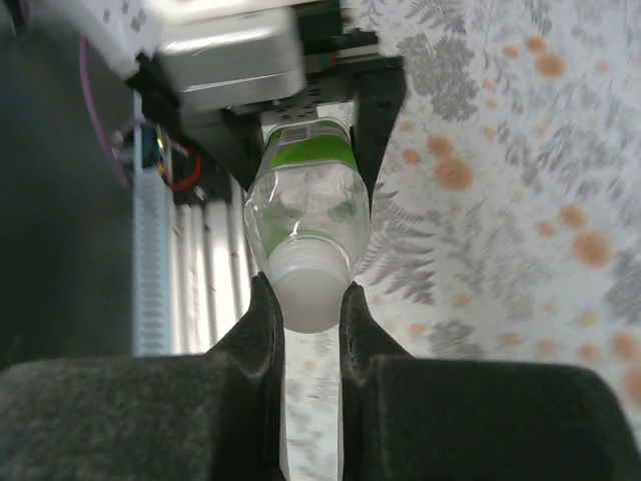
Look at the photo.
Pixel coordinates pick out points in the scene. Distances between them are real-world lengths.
the point at (69, 207) / the point at (530, 234) distance	55.1 cm.
foreground pick, the point at (276, 310) vs the point at (284, 95)	The point at (276, 310).
the point at (585, 105) distance from the point at (284, 95)	52.8 cm.
the point at (92, 334) range from camera	42.7 cm.
farther target (the point at (585, 105), the point at (256, 193))	The point at (585, 105).
